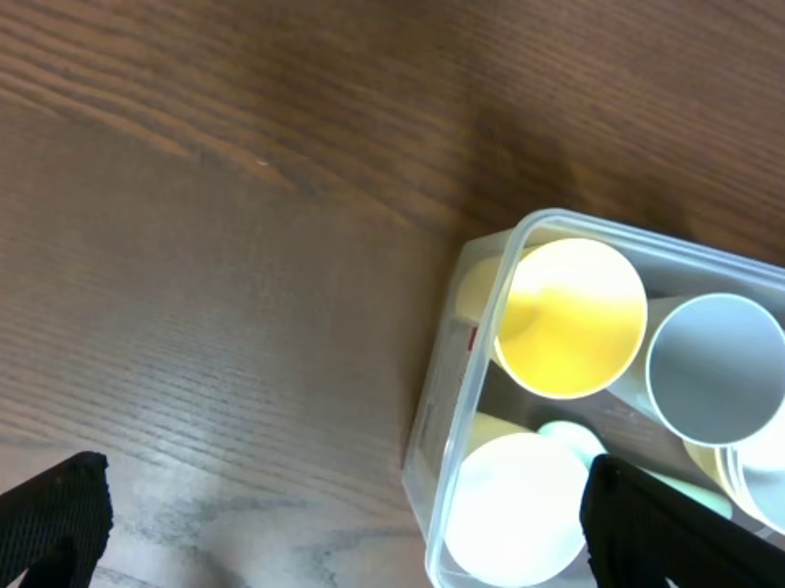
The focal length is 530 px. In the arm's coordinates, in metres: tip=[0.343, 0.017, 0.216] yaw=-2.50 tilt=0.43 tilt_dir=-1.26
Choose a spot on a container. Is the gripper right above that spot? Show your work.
Container: at (682, 268)
Where the gripper would land: (281, 332)
Error right in the picture ≈ 0.191 m
Error up in the picture ≈ 0.041 m
Picture right, in the arm's axes = (cos(yaw), sin(yaw)) = (cos(-2.50), sin(-2.50)) = (-0.801, -0.598)
Picture up, in the arm's axes = (-sin(yaw), cos(yaw)) = (0.598, -0.801)
Move = error right × picture right + error up × picture up = 0.191 × (-0.801, -0.598) + 0.041 × (0.598, -0.801) = (-0.128, -0.147) m
Target = tip + move = (0.343, 0.017) + (-0.128, -0.147) = (0.215, -0.130) m
Length of the move = √((-0.128)² + (-0.147)²) = 0.195 m
Lined up (within 0.02 m)? 0.195 ≥ 0.02, so no
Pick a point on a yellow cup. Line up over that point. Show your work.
Yellow cup: at (569, 337)
Where the gripper would land: (281, 332)
Error right in the picture ≈ 0.153 m
Error up in the picture ≈ 0.003 m
Picture right, in the arm's axes = (cos(yaw), sin(yaw)) = (cos(-2.50), sin(-2.50)) = (-0.801, -0.598)
Picture up, in the arm's axes = (-sin(yaw), cos(yaw)) = (0.598, -0.801)
Move = error right × picture right + error up × picture up = 0.153 × (-0.801, -0.598) + 0.003 × (0.598, -0.801) = (-0.121, -0.094) m
Target = tip + move = (0.343, 0.017) + (-0.121, -0.094) = (0.222, -0.077) m
Length of the move = √((-0.121)² + (-0.094)²) = 0.153 m
Lined up already (within 0.02 m)? 0.153 ≥ 0.02, so no
